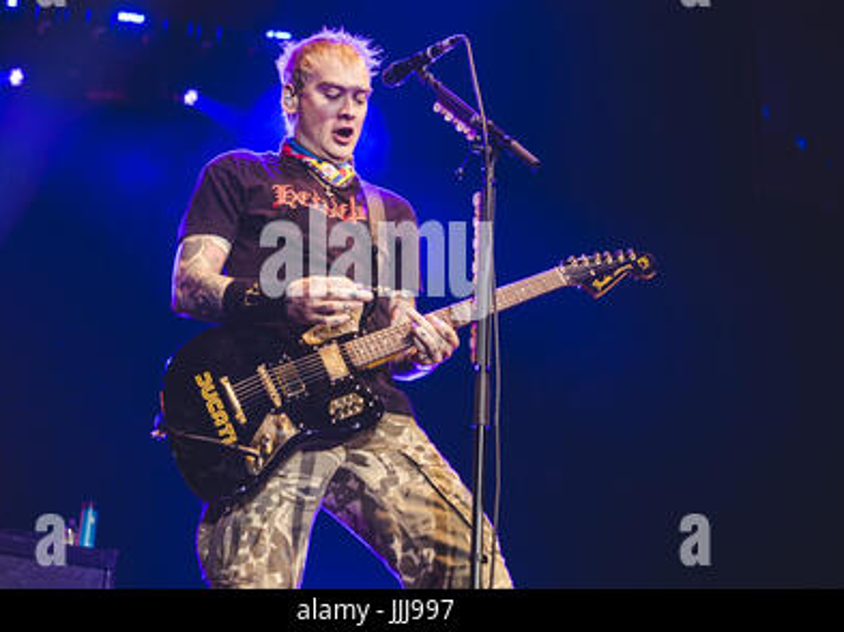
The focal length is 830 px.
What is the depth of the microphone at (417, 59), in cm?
273.0
